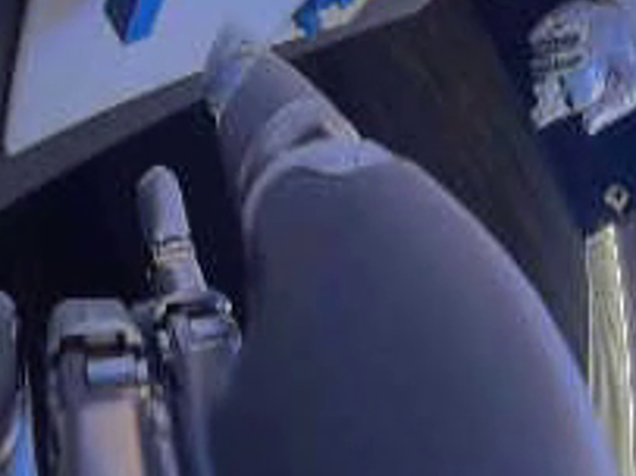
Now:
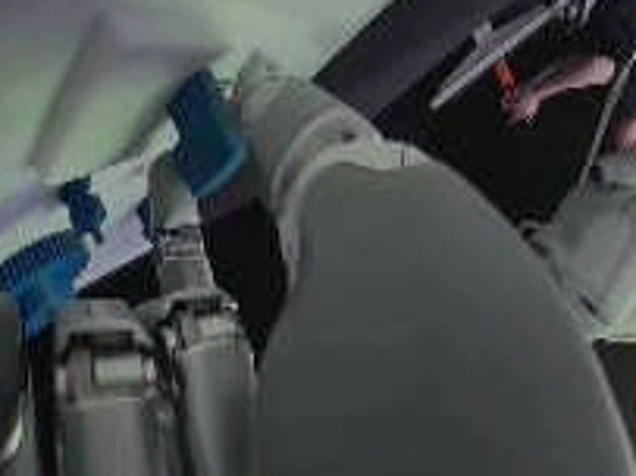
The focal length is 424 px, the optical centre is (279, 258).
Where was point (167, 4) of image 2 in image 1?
out of view
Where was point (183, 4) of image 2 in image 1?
out of view
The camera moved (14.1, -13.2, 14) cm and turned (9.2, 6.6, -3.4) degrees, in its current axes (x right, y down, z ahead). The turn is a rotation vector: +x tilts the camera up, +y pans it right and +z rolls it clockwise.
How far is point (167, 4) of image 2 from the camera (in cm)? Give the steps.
In image 1: out of view, so can't triangulate
Estimated depth ≈ 9.4 cm
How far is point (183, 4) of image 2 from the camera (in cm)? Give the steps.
In image 1: out of view, so can't triangulate
Estimated depth ≈ 9.8 cm
